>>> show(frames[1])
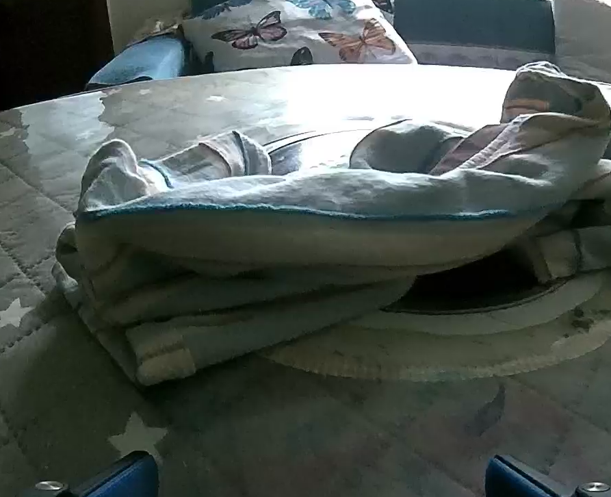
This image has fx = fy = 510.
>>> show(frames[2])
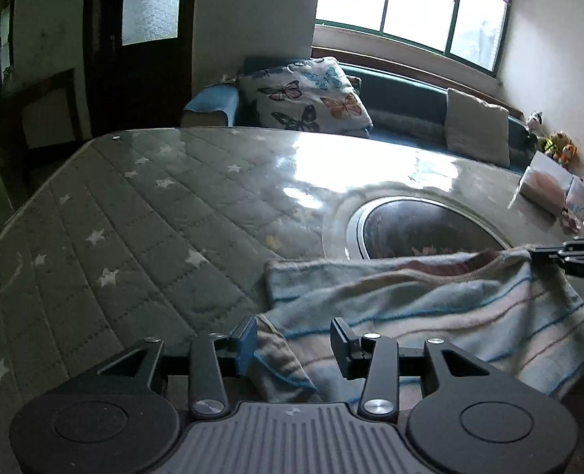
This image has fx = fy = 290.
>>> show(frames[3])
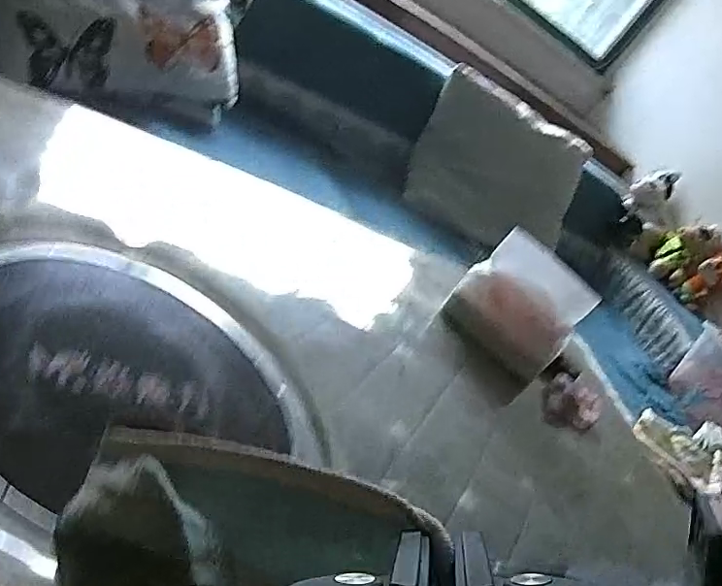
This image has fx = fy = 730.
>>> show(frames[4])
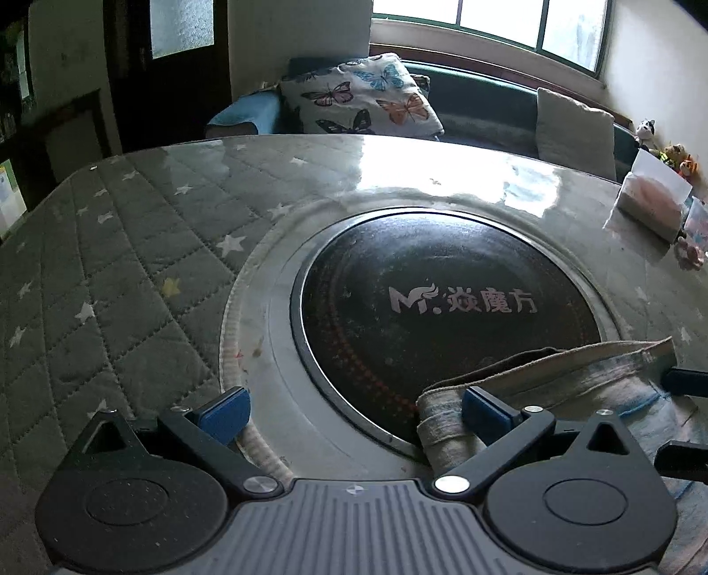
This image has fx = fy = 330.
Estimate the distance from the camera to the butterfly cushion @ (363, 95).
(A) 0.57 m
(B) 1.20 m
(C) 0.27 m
(B)
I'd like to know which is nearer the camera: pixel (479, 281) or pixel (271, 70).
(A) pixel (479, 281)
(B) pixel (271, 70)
(A)
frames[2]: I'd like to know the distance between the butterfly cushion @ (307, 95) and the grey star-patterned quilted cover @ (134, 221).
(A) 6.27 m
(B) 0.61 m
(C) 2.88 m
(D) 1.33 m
(D)
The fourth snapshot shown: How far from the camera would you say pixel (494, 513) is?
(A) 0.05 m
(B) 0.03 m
(A)
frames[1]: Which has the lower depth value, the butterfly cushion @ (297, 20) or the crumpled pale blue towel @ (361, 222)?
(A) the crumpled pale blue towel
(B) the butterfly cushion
(A)
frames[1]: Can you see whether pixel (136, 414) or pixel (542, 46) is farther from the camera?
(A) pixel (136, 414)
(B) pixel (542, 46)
(B)
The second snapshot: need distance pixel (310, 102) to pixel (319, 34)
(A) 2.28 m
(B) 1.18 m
(B)
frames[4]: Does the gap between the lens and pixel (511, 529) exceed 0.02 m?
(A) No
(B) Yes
(B)
